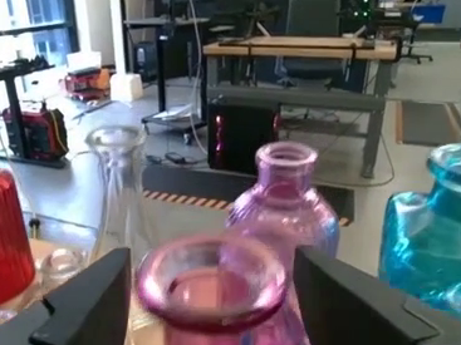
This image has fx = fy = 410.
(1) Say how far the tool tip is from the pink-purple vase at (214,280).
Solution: 1.2 cm
